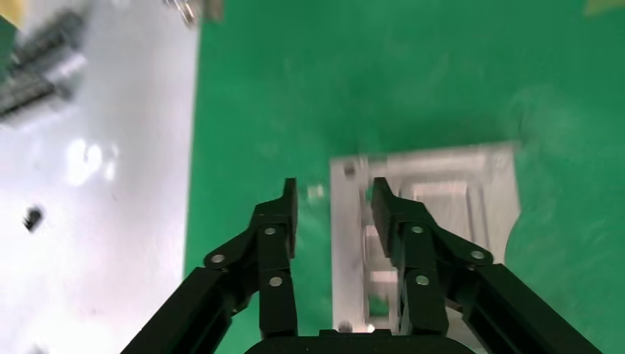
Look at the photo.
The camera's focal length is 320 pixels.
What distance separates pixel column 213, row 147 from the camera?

about 30.2 centimeters

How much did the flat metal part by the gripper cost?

The photo can't tell you what the metal part cost.

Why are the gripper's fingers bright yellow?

The gripper's fingers are black, not bright yellow.

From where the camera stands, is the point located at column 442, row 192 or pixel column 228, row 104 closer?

the point located at column 442, row 192

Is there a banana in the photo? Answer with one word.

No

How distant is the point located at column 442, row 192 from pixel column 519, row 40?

about 13.6 centimeters

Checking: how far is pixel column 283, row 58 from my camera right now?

about 30.1 centimeters

